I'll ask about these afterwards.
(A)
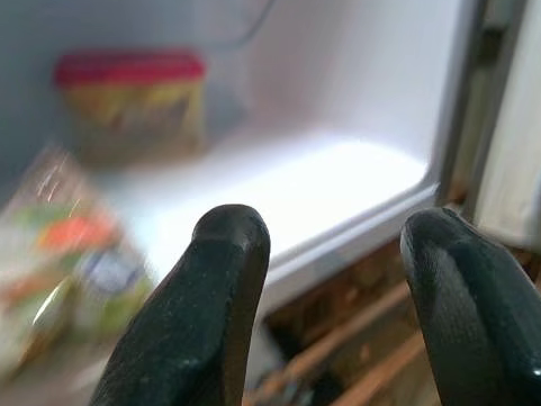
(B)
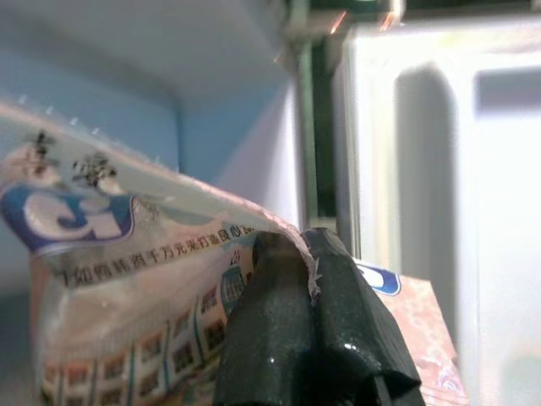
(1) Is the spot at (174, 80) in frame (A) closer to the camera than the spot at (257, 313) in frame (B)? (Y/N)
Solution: N.
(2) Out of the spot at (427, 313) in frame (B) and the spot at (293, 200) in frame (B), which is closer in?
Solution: The spot at (427, 313) in frame (B).
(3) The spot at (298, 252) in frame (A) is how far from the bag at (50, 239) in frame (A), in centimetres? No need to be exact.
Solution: Approx. 12 cm.
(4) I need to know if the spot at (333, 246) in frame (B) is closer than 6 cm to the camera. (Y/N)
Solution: N.
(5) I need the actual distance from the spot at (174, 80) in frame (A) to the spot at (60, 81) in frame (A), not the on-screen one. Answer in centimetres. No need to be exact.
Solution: Approx. 8 cm.
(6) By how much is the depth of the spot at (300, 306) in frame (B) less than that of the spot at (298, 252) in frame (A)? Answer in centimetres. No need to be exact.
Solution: 19 cm.
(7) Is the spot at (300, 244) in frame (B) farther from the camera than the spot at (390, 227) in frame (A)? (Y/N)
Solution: N.
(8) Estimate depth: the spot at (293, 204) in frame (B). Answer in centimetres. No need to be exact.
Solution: Approx. 28 cm.
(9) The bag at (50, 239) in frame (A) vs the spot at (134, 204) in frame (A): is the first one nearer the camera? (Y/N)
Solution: Y.
